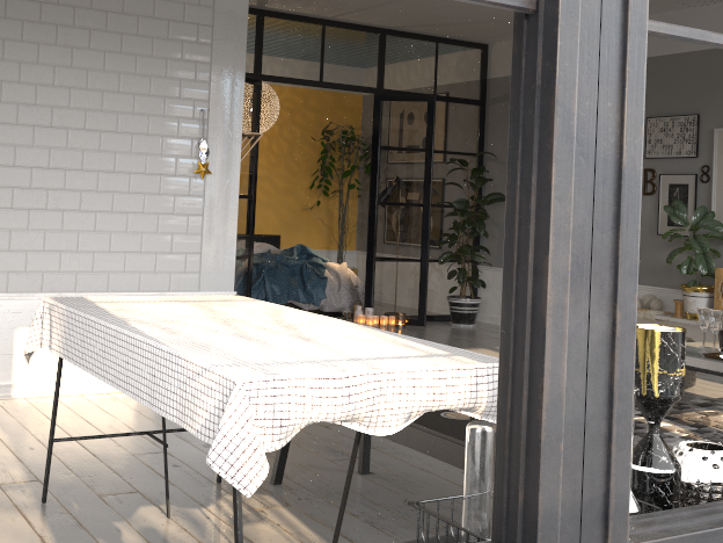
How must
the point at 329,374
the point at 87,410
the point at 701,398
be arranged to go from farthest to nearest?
the point at 701,398 → the point at 87,410 → the point at 329,374

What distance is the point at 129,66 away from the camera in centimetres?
620

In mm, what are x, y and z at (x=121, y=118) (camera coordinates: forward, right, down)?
(6201, -1449, -921)

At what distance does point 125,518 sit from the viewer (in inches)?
154

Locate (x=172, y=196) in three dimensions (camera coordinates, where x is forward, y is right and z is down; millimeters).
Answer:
(6404, -1173, -467)

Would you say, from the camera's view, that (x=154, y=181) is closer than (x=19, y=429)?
No

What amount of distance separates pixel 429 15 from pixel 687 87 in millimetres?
2489

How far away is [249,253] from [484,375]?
23.3ft

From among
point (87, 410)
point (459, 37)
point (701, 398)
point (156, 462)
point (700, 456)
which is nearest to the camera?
point (700, 456)

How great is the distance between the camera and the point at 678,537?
110cm

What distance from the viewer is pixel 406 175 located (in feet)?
33.7

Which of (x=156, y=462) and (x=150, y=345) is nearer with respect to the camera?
(x=150, y=345)

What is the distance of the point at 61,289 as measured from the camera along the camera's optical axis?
6.12 m

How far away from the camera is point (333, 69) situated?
32.9 ft

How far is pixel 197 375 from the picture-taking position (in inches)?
102

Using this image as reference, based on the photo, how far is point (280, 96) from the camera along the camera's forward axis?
12683 mm

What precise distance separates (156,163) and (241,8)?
1.14 m

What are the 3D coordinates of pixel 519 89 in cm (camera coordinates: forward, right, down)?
(102, 16, -18)

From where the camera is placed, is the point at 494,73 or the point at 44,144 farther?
the point at 494,73

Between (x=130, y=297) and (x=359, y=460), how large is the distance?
1.28 m

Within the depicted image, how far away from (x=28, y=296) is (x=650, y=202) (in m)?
5.36

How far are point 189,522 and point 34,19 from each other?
3350 mm

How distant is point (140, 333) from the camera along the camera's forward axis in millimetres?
3063
